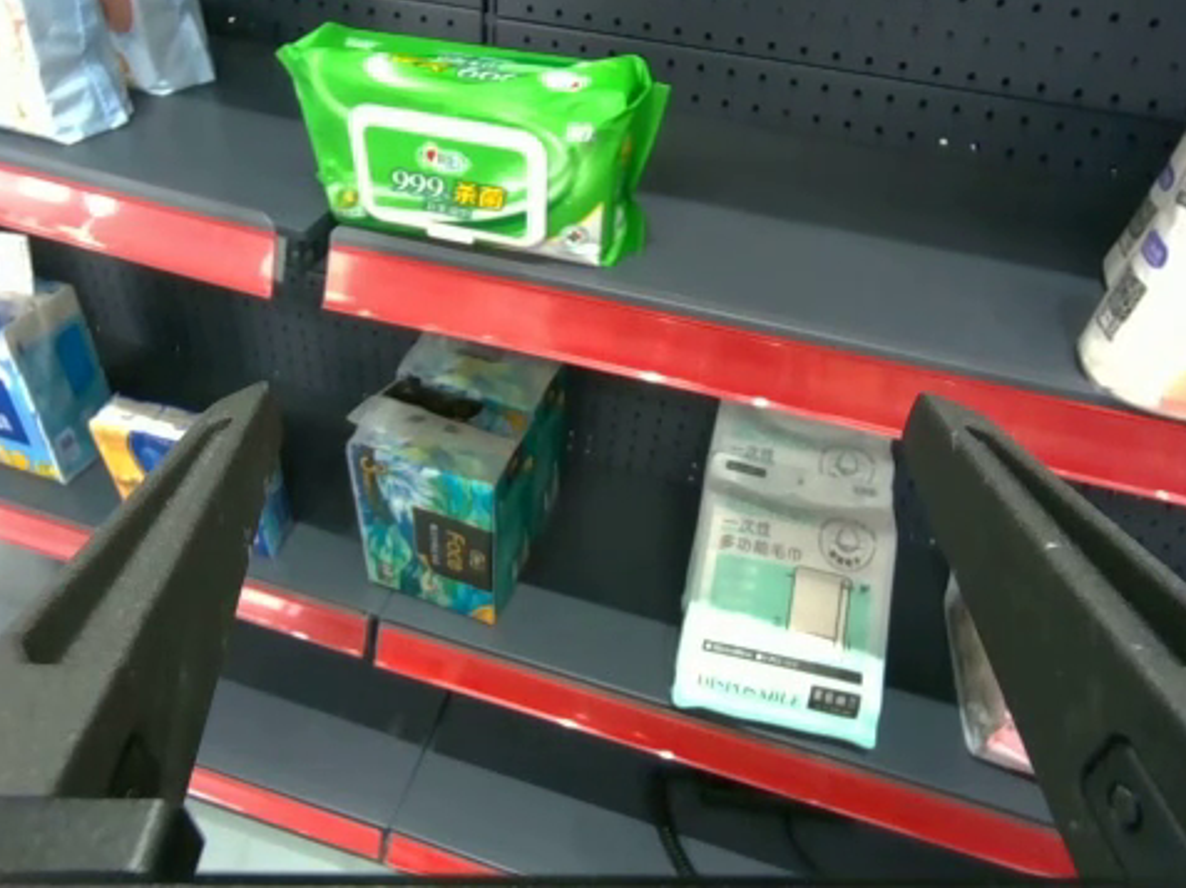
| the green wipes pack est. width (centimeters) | 10.6 |
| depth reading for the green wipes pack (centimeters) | 42.4 |
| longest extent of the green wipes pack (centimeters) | 18.9 |
